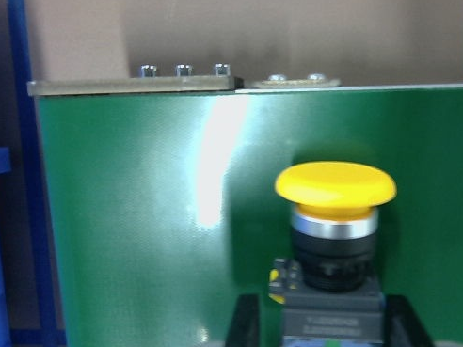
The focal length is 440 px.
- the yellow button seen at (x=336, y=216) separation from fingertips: 4 centimeters
